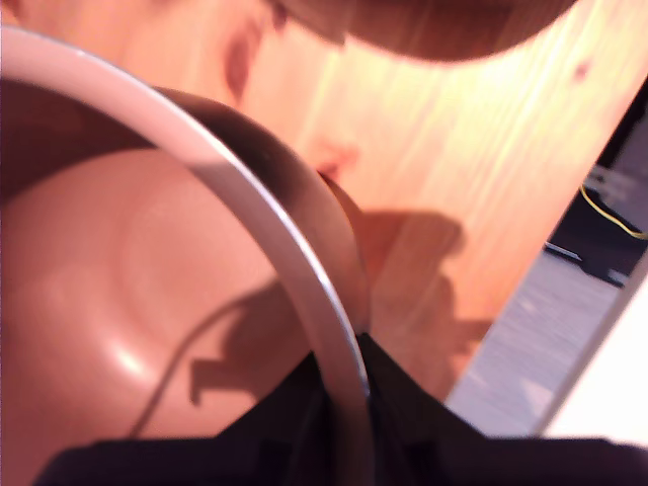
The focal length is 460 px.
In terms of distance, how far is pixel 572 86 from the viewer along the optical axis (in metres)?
0.29

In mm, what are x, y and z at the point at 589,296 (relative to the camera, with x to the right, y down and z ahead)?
(617, 129, 1084)

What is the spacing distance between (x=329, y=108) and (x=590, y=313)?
1022 mm

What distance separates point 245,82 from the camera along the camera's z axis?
0.34 meters

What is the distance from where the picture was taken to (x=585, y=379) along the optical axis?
0.32 m

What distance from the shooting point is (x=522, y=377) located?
1.17 m

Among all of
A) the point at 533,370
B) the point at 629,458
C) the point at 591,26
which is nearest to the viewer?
the point at 629,458

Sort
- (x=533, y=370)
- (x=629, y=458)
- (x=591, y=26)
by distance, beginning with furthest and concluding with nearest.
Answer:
(x=533, y=370) > (x=591, y=26) > (x=629, y=458)

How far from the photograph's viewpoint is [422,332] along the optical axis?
345 millimetres

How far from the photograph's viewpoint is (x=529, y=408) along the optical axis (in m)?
1.18

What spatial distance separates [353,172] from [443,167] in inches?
2.50

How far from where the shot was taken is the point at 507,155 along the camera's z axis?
30.6cm

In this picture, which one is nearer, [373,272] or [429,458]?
[429,458]

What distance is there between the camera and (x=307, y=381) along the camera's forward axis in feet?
0.33

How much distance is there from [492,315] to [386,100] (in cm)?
17.0

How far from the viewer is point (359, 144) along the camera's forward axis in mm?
328

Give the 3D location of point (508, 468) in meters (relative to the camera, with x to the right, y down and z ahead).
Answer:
(0.021, 0.026, 0.053)

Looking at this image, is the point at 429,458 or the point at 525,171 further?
the point at 525,171

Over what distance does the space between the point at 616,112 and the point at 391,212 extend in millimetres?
153

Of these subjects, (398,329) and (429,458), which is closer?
(429,458)

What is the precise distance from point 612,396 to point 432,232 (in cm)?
16.8

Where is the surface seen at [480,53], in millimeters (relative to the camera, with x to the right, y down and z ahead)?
(98, -121, 297)

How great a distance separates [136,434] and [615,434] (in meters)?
0.32
